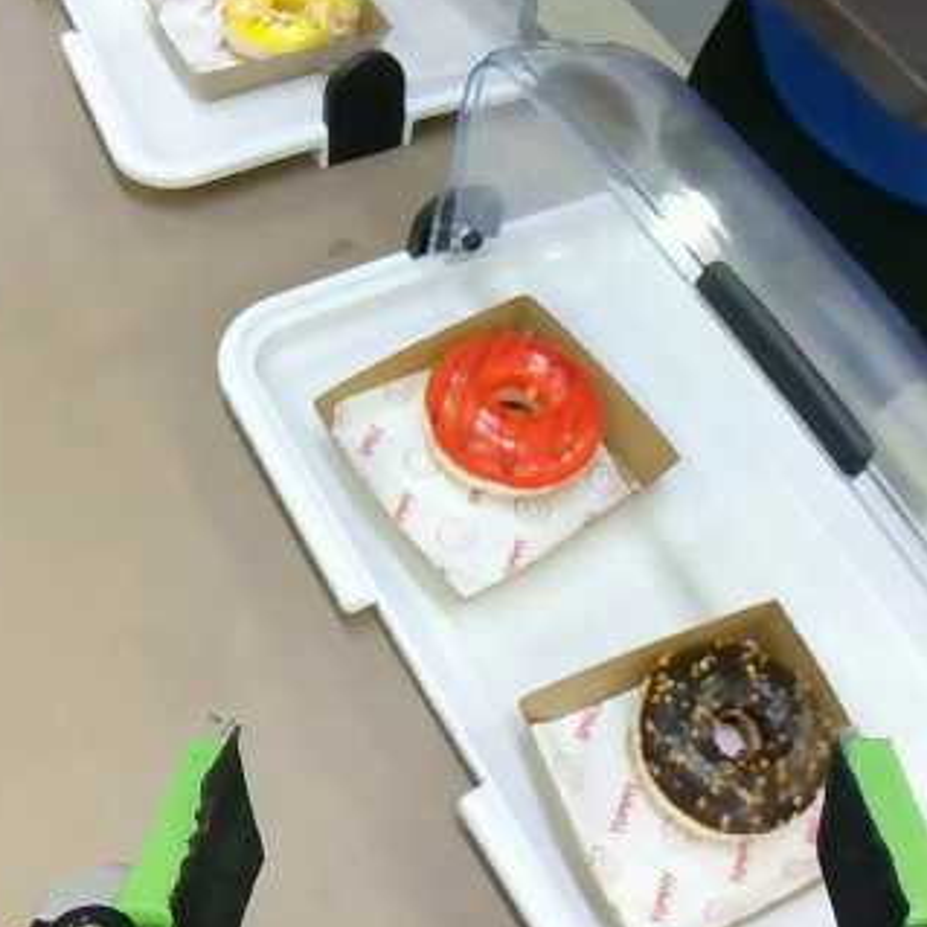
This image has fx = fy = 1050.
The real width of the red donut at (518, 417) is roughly 88 mm.
